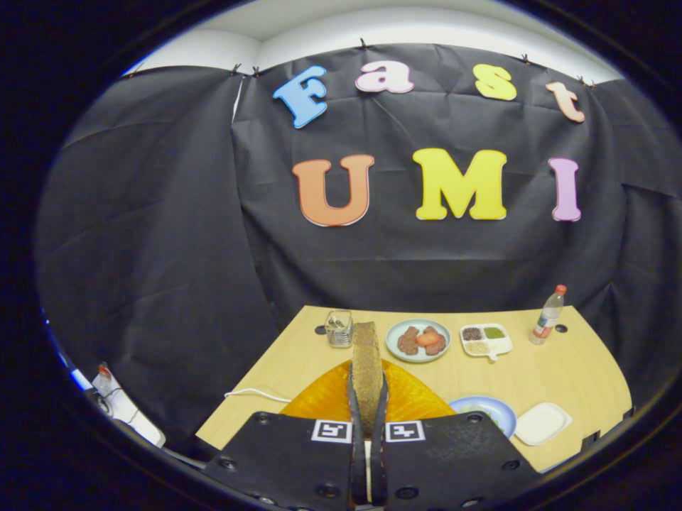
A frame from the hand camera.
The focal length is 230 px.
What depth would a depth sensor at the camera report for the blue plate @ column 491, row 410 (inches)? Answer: 11.9 inches
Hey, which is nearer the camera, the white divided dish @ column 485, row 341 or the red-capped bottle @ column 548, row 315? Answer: The red-capped bottle
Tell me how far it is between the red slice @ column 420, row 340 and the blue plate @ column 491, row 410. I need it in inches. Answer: 13.3 inches
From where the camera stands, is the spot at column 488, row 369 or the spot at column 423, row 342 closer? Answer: The spot at column 488, row 369
